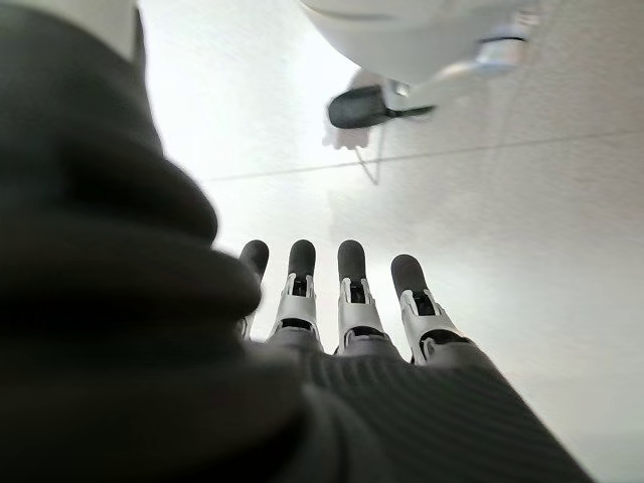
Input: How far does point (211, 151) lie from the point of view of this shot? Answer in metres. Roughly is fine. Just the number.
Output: 0.56
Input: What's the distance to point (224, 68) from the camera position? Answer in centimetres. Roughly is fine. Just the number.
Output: 51
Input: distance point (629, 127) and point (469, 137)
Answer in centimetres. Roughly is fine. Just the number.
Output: 20
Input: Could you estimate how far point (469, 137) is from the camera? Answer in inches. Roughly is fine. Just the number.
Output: 17
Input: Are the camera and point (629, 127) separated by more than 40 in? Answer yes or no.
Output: no
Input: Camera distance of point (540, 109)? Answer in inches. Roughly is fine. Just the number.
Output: 16
